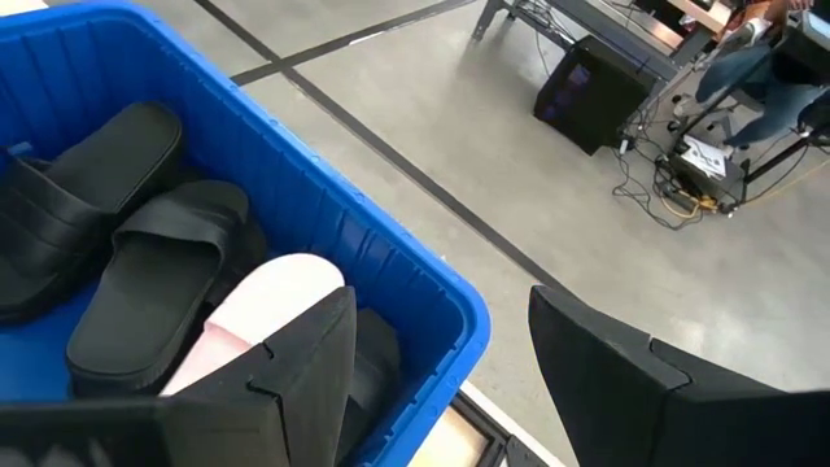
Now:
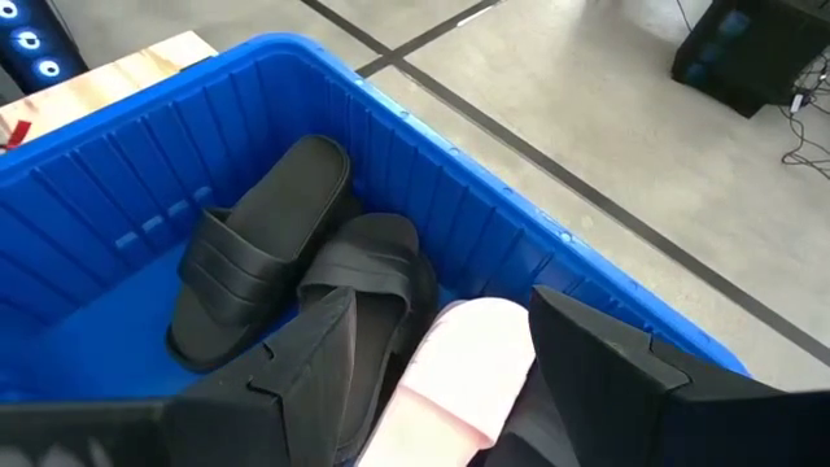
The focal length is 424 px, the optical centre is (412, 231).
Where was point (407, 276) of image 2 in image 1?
[226, 231]
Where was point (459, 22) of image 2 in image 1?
[352, 41]
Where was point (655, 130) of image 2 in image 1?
[517, 158]
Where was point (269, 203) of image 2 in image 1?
[93, 158]
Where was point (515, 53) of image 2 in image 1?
[401, 77]
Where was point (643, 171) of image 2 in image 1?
[505, 192]
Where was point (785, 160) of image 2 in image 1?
[614, 192]
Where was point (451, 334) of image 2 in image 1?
[262, 281]
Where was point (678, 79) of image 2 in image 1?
[539, 117]
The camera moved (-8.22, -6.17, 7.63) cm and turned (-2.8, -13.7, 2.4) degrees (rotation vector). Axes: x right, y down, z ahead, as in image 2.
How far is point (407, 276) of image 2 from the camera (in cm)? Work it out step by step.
Match in image 1: (226, 231)
Lens distortion: small
With the camera's turn undone = (226, 231) rotated by (2.8, 13.7, -2.4) degrees = (337, 216)
Parallax in x = 337 − 407 = -70 px
Pixels from centre = 337 − 412 = -75 px
Depth = (focal length × move right − pixels from centre × move ahead) / parallax = (424 × (-8.22) − (-75) × 7.63) / (-70) = (-3485.28 − (-572.25)) / (-70) = -2913.03 / (-70) = 41.6 cm
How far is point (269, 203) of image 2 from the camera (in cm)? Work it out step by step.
Match in image 1: (93, 158)
Lens distortion: small
With the camera's turn undone = (93, 158) rotated by (2.8, 13.7, -2.4) degrees = (225, 157)
Parallax in y = 157 − 203 = -46 px
Pixels from centre = 157 − 231 = -74 px
Depth = (focal length × move down − pixels from centre × move ahead) / parallax = (424 × (-6.17) − (-74) × 7.63) / (-46) = (-2616.08 − (-564.62)) / (-46) = -2051.46 / (-46) = 44.6 cm
